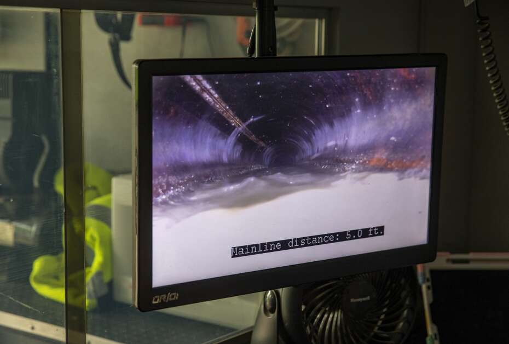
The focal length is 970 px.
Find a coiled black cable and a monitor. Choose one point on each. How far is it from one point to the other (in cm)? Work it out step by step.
Coiled black cable: at (493, 69), depth ≈ 163.5 cm
Monitor: at (282, 170), depth ≈ 133.5 cm
Gap across the image ≈ 40.3 cm
Depth gap = 163.5 - 133.5 = 30.0 cm
Straight-line distance = √(gap across the image² + depth gap²) = √(40.3² + 30.0²) = 50.2 cm
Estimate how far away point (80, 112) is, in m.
1.38
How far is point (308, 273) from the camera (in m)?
1.37
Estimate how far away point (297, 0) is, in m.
1.62
